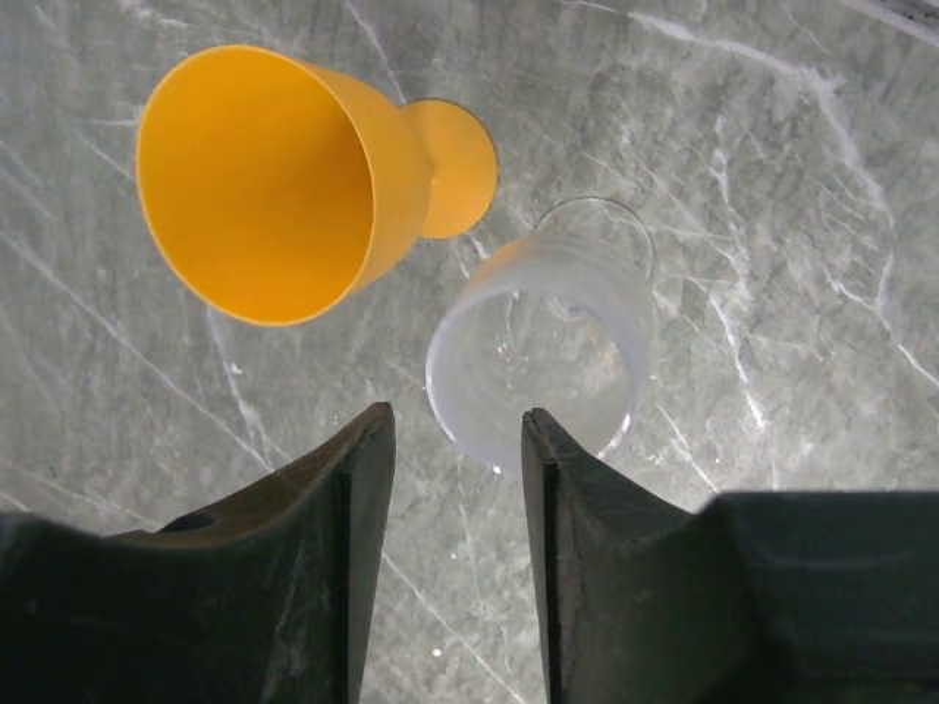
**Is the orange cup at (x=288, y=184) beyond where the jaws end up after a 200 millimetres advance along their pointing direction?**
no

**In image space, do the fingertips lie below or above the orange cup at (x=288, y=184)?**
below

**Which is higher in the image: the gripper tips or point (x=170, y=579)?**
the gripper tips

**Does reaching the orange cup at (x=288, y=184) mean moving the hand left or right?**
left

